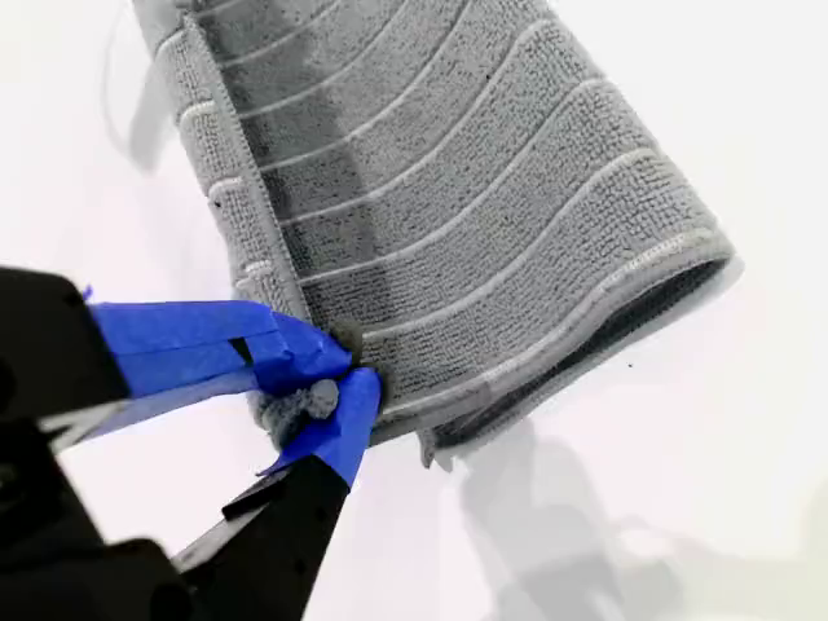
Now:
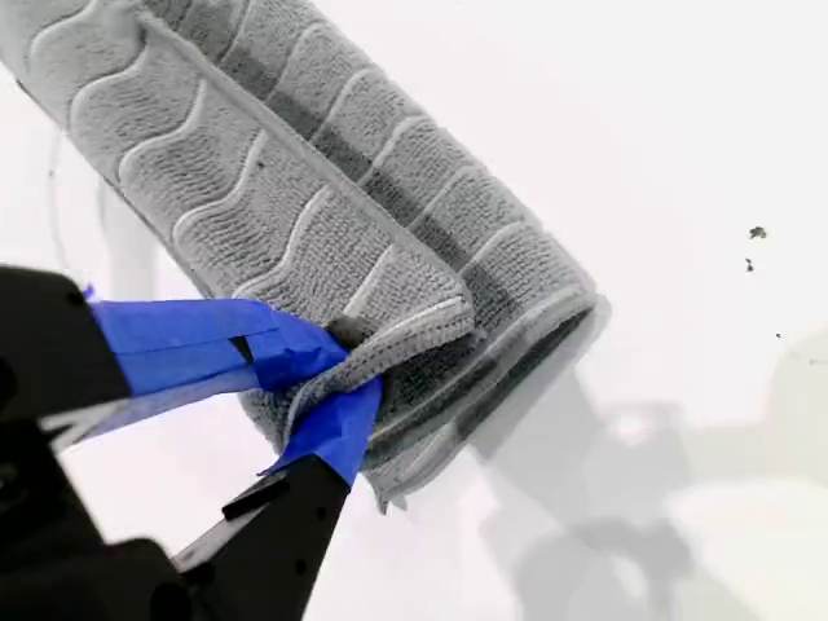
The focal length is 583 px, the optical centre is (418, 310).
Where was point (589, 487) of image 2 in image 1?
[621, 527]
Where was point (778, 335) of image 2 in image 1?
out of view
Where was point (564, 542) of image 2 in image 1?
[574, 580]
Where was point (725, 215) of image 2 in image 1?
out of view
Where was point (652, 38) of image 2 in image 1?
out of view
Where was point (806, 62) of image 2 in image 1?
out of view
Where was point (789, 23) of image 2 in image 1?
out of view
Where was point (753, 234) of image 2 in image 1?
out of view
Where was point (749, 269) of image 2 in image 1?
out of view
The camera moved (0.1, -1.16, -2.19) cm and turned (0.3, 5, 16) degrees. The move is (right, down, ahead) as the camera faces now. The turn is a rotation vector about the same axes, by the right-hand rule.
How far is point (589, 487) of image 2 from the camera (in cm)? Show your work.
In image 1: (621, 527)
Lens distortion: small
Corrected for the turn = (621, 527) rotated by (-0.3, -5, -16) degrees = (617, 468)
Parallax in x = 617 - 589 = 28 px
Pixels from centre = 617 - 418 = 199 px
Depth = (focal length * move right - pixels from centre * move ahead) / parallax = (583 * 0.1 - 199 * (-2.19)) / 28 = (58.3 - (-435.81)) / 28 = 494.11 / 28 = 17.6 cm
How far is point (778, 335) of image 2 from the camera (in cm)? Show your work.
In image 1: out of view, so can't triangulate
Depth by eye ~ 14.9 cm
